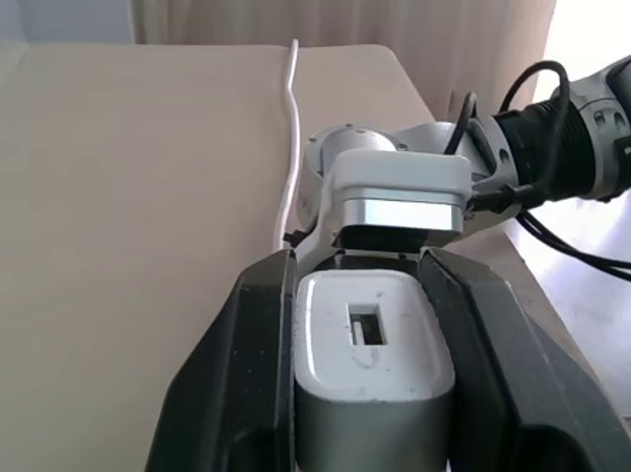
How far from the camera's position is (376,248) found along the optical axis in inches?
7.77

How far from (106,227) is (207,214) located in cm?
6.6

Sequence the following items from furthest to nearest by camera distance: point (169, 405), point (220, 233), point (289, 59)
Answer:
point (289, 59) > point (220, 233) > point (169, 405)

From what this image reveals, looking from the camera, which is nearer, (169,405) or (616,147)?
(169,405)

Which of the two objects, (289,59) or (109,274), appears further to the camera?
(289,59)

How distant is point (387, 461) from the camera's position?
7.5 cm

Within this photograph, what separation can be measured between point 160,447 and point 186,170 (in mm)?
382

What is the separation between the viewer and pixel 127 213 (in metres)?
0.379

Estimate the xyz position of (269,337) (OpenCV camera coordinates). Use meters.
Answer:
(-0.006, 0.013, 0.073)

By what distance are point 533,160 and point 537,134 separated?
1.4 centimetres

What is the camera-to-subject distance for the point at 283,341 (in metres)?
0.073

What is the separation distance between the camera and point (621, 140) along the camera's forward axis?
28.5 centimetres

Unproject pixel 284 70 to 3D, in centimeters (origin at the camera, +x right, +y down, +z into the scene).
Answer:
(-3.3, -17.8, 60.2)

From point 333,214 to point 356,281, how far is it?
0.332ft

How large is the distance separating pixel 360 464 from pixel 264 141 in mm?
415

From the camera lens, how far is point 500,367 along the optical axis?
66mm

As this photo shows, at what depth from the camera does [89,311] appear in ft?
0.990

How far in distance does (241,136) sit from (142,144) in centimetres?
8.3

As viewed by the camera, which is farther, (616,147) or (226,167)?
(226,167)

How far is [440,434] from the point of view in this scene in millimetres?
74

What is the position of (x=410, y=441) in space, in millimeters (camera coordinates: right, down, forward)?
(12, 27, 74)

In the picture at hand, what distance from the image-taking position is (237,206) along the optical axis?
15.46 inches

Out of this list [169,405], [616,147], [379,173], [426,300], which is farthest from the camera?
[616,147]
